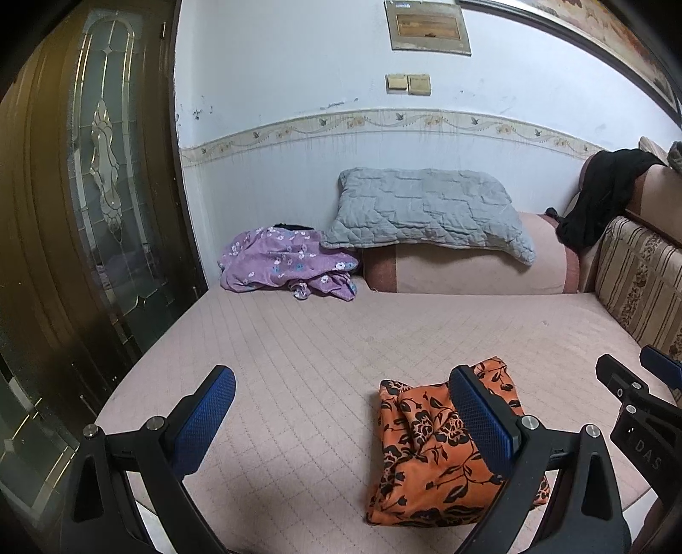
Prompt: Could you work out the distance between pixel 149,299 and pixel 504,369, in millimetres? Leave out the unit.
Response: 1232

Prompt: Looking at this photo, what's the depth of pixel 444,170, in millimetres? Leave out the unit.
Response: 831

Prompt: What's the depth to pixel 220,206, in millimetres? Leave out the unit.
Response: 1148

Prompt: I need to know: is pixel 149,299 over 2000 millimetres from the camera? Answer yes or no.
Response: No

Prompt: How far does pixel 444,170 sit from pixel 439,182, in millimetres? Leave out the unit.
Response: 117

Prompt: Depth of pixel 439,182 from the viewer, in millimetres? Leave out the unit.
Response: 769

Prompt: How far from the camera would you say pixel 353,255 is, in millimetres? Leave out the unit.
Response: 797

